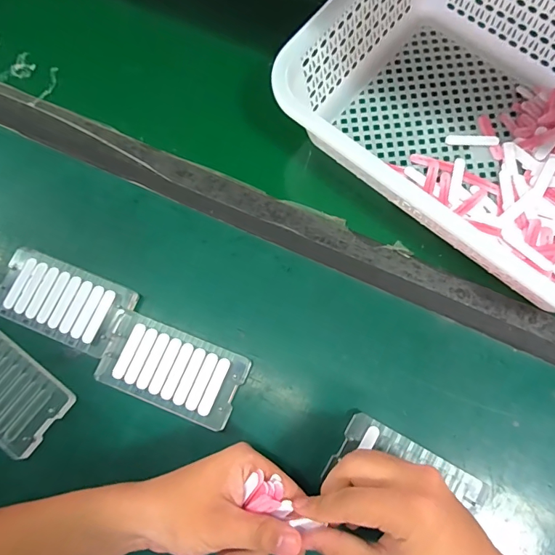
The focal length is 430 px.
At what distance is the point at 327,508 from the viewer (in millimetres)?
262

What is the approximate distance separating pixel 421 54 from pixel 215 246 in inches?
11.96

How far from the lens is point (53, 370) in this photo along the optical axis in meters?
0.39

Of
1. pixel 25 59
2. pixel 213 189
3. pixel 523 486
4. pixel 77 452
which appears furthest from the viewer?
pixel 25 59

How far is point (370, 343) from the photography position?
0.38 m

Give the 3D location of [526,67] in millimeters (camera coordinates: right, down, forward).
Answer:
(258, -214, 446)

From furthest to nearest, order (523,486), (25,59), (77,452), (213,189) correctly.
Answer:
(25,59), (213,189), (77,452), (523,486)

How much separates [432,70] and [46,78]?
414 mm

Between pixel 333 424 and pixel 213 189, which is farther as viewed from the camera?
pixel 213 189

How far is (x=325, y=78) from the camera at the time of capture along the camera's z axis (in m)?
0.43

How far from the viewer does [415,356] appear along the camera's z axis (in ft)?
1.21

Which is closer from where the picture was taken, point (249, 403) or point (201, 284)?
point (249, 403)

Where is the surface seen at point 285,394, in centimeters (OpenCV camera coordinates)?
(0.8, 10.5, 36.8)

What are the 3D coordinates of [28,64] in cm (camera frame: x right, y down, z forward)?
(-26.6, -22.6, 50.8)

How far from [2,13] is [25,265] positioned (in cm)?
32.3

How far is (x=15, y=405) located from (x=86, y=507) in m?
0.13

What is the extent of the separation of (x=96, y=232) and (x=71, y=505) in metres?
0.25

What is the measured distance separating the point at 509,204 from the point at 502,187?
0.068ft

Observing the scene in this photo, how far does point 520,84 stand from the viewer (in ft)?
1.46

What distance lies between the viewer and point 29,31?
515 millimetres

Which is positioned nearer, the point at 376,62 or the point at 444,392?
the point at 444,392

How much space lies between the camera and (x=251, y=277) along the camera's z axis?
1.330 feet

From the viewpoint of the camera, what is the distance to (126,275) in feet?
1.40
